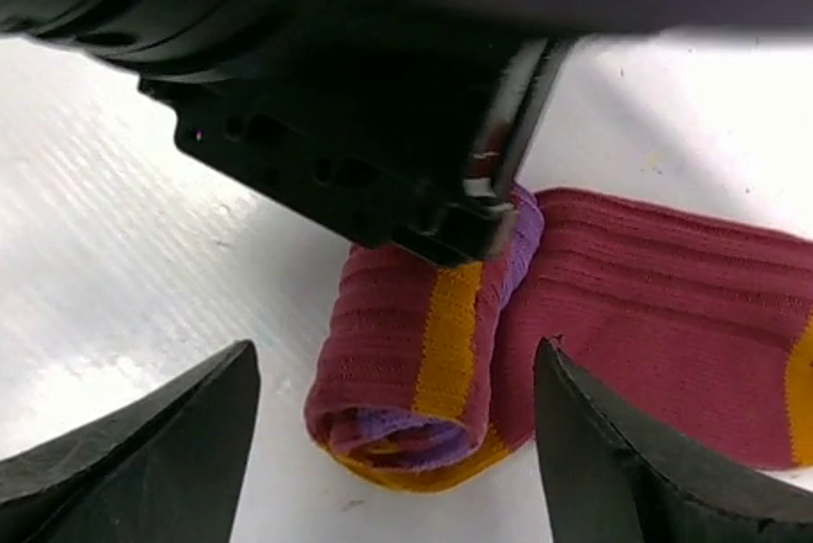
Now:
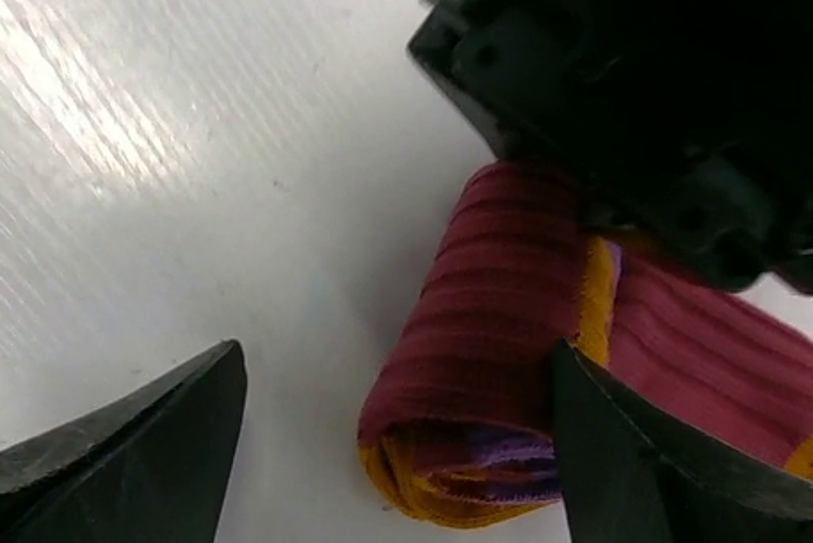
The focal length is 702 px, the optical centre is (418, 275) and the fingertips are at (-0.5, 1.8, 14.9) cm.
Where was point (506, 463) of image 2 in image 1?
[396, 434]
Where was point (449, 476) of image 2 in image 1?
[370, 451]
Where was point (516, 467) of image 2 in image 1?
[411, 437]
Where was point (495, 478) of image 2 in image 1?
[406, 448]
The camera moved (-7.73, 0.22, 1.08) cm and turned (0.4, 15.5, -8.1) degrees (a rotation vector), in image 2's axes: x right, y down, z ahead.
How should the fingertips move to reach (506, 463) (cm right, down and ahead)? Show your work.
Match in image 1: (396, 434)
Lens distortion: small
With the camera's turn undone = (396, 434) rotated by (-0.4, -15.5, 8.1) degrees = (175, 429)
Shift in x = 175 - 506 = -331 px
Pixels from centre = 175 - 418 = -243 px
Depth = (focal length * move right - pixels from centre * move ahead) / shift = (702 * (-7.73) - (-243) * 1.08) / (-331) = (-5426.46 - (-262.44)) / (-331) = -5164.02 / (-331) = 15.6 cm
Right of the camera = (x - centre x) * depth / focal length = (506 - 418) * 15.6 / 702 = 2.0 cm
Down from the camera = (y - centre y) * depth / focal length = (463 - 275) * 15.6 / 702 = 4.2 cm
Offset = (right, down, depth) - fingertips = (2.0, 4.2, 15.6) - (-0.5, 1.8, 14.9) = (2.5, 2.4, 0.7) cm
If I closed now, would that point be between the fingertips? no
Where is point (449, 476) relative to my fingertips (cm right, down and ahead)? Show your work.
Match in image 1: (370, 451)
Lens distortion: small
With the camera's turn undone = (370, 451) rotated by (-0.4, -15.5, 8.1) degrees = (144, 444)
Shift in x = 144 - 449 = -305 px
Pixels from centre = 144 - 418 = -274 px
Depth = (focal length * move right - pixels from centre * move ahead) / shift = (702 * (-7.73) - (-274) * 1.08) / (-305) = (-5426.46 - (-295.92)) / (-305) = -5130.54 / (-305) = 16.8 cm
Right of the camera = (x - centre x) * depth / focal length = (449 - 418) * 16.8 / 702 = 0.7 cm
Down from the camera = (y - centre y) * depth / focal length = (476 - 275) * 16.8 / 702 = 4.8 cm
Offset = (right, down, depth) - fingertips = (0.7, 4.8, 16.8) - (-0.5, 1.8, 14.9) = (1.2, 3.0, 1.9) cm
If I closed now, would that point be between the fingertips? no
